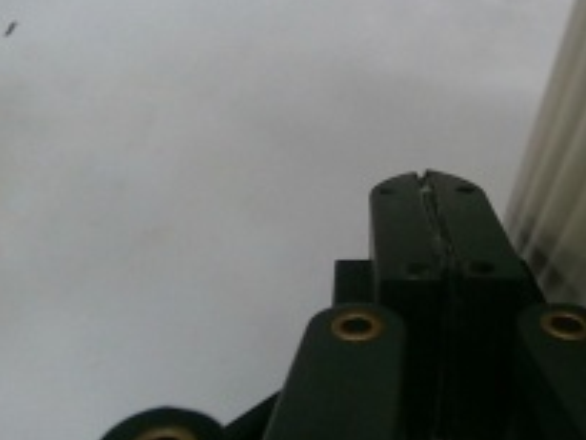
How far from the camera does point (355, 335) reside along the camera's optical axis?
7.0 centimetres

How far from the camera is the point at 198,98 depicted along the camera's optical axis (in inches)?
7.04

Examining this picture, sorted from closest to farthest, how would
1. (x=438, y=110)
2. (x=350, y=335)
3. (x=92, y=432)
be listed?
1. (x=350, y=335)
2. (x=92, y=432)
3. (x=438, y=110)

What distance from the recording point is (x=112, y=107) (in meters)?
0.181

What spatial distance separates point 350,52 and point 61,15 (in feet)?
0.308

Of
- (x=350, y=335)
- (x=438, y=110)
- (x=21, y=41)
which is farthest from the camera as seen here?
(x=21, y=41)

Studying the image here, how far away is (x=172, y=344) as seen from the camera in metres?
0.143

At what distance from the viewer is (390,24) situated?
0.606ft

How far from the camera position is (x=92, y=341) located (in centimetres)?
14.6

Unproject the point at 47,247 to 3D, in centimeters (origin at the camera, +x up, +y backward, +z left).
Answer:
(-0.6, -16.0, 5.9)

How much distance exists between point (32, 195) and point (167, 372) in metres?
0.063

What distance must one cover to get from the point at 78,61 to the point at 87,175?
0.142ft

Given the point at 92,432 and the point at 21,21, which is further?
the point at 21,21

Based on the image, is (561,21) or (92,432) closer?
(92,432)

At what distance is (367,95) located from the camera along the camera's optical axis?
0.564ft

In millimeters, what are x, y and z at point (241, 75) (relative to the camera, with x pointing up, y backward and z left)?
(42, -181, 14)

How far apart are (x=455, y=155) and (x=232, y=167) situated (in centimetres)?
5.8

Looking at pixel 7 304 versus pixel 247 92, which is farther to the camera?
pixel 247 92

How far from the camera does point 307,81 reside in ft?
0.580

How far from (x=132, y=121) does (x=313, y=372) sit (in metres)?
0.129

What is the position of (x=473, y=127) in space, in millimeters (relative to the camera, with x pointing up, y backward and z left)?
(25, -162, -49)

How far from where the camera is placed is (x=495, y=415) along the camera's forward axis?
7.9 cm
